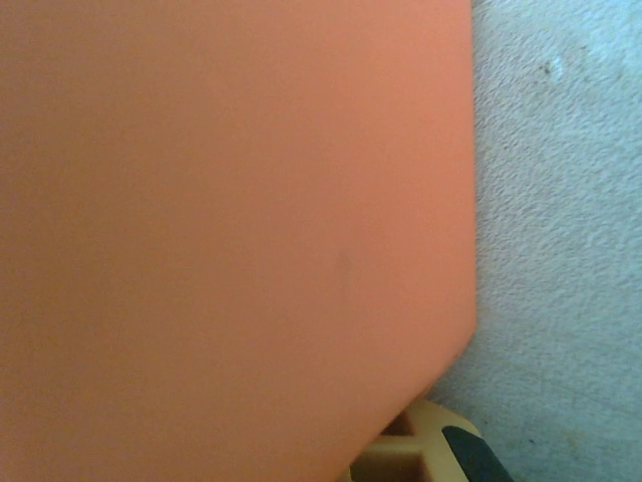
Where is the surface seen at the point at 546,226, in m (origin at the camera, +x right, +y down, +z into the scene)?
(0.035, -0.002, 0.060)

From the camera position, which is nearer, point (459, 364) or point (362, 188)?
point (362, 188)

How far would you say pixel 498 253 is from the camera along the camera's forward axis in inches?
2.56

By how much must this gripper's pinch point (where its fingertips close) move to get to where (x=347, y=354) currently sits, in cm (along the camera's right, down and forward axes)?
(0.3, -2.0, -4.7)

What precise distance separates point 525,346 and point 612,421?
15 millimetres

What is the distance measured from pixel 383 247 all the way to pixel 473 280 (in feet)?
0.086

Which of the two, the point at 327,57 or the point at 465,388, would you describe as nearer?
the point at 327,57

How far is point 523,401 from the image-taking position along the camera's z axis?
0.214 ft

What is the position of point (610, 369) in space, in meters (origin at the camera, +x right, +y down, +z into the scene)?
(0.042, 0.019, 0.057)

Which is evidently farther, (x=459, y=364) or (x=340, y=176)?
(x=459, y=364)

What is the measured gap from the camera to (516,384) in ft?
0.216

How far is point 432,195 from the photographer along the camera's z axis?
0.056 meters

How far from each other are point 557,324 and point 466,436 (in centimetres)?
2.2

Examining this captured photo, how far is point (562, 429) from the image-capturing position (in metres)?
0.062

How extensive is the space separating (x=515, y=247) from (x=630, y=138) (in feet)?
0.069

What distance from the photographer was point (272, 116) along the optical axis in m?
0.037

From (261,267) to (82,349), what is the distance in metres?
0.016

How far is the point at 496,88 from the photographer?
6.2cm

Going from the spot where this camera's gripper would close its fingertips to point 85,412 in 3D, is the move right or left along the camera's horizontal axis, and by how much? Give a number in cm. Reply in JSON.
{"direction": "left", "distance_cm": 1.9}

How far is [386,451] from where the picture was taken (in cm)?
5.8

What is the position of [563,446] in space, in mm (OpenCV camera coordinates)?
(39, 33, 62)

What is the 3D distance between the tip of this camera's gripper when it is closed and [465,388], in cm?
3.5

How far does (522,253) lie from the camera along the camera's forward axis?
63 millimetres

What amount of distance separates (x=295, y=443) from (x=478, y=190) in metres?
0.048
